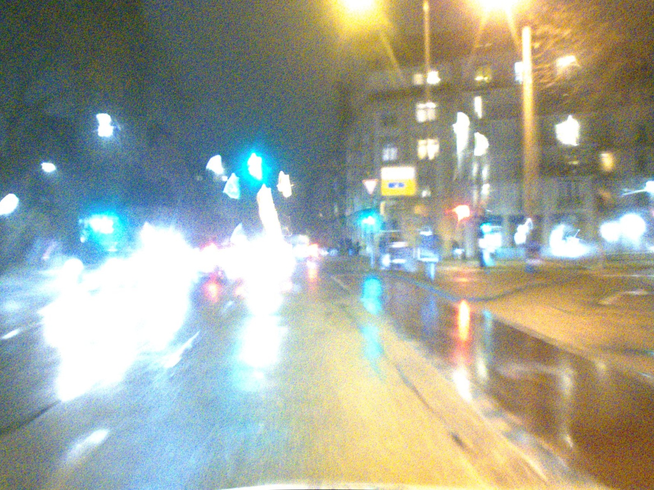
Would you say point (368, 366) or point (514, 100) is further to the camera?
point (514, 100)

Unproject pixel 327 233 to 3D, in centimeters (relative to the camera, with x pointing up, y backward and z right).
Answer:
(58, -3601, 0)

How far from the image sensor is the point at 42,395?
6583 millimetres

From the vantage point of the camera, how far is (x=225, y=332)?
36.3 ft

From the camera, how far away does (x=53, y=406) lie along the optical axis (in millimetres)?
6045

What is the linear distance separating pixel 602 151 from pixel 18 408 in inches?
2593

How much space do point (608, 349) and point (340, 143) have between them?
834 inches

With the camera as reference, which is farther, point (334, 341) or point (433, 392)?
point (334, 341)

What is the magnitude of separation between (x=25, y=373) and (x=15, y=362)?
0.98 m

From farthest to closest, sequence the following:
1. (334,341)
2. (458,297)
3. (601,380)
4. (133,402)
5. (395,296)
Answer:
(395,296)
(458,297)
(334,341)
(601,380)
(133,402)

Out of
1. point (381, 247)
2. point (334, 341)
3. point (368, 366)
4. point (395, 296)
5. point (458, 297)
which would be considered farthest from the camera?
point (381, 247)

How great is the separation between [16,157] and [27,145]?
202 inches

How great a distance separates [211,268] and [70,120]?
17.9 metres

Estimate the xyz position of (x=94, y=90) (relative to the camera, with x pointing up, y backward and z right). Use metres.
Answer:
(6.79, -30.34, -10.76)

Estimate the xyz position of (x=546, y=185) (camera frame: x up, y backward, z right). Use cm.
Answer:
(539, -6261, 2078)

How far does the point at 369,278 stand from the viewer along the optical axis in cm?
2944

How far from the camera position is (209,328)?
11.4 meters

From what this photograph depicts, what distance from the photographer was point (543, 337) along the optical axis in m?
10.5

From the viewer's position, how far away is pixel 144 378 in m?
7.28

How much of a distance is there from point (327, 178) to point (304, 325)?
24.5 metres

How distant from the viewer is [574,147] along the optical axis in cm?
6129

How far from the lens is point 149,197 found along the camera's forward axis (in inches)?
1525

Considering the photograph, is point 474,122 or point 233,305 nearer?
point 233,305
